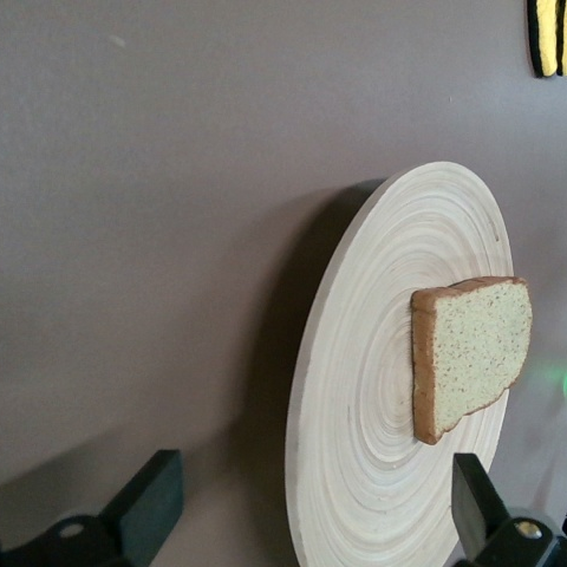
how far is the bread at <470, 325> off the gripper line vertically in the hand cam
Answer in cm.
up: 1.8
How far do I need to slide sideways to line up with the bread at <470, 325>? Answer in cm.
right: 10.4
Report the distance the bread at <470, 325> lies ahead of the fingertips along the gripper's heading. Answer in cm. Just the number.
18.7
